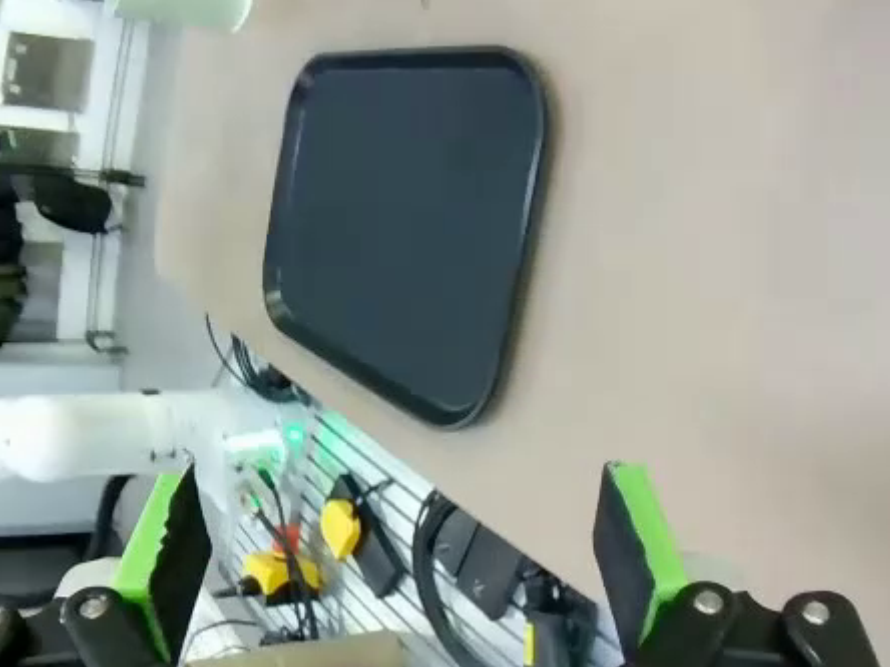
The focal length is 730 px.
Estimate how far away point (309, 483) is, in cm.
94.8
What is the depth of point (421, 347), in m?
0.535
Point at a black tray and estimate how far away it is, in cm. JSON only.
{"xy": [411, 147], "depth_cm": 55.2}
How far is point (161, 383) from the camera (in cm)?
363.0
